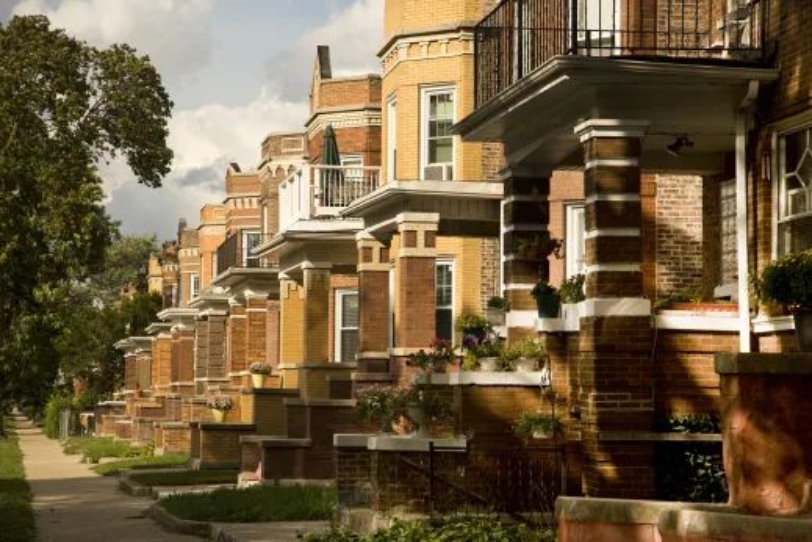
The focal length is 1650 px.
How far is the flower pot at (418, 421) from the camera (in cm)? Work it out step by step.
Edge pixels: (414, 405), (423, 437)
Physical size ≈ 38.6 cm
Size in the image = √((423 - 414)² + (437 - 405)²) = 33 px
Depth = focal length × physical size / size in the image = 1650 × 38.6 / 33 = 1930.0 cm
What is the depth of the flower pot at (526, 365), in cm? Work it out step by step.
Edge pixels: (514, 364), (538, 364)
Physical size ≈ 26.3 cm
Size in the image = 538 - 514 = 24 px
Depth = focal length × physical size / size in the image = 1650 × 26.3 / 24 = 1808.1 cm
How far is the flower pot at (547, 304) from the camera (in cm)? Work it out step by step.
Edge pixels: (536, 306), (561, 306)
Physical size ≈ 27.6 cm
Size in the image = 561 - 536 = 25 px
Depth = focal length × physical size / size in the image = 1650 × 27.6 / 25 = 1821.6 cm
